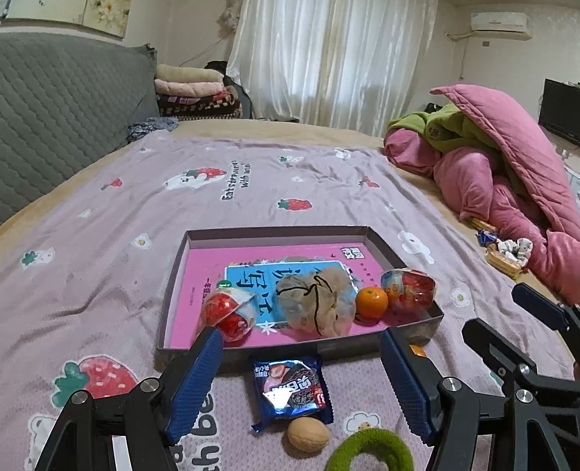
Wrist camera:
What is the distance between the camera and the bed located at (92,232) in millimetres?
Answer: around 388 mm
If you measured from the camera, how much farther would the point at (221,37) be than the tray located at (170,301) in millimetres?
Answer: around 1846 mm
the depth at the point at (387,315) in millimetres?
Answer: around 293 mm
